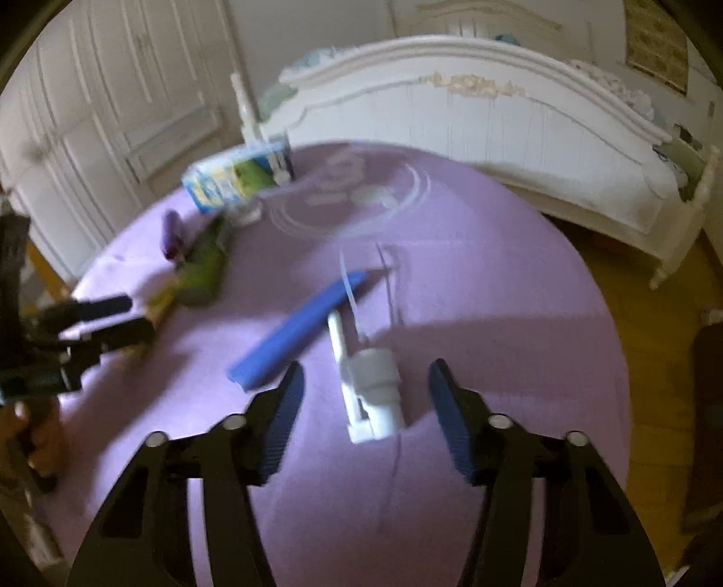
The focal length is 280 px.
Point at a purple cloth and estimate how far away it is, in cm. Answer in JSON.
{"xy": [478, 284], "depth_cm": 16.2}
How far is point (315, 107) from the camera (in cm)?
87.9
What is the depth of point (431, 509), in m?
0.09
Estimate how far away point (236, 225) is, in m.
0.24
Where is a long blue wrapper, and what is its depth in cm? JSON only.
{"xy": [252, 371], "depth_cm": 13.7}
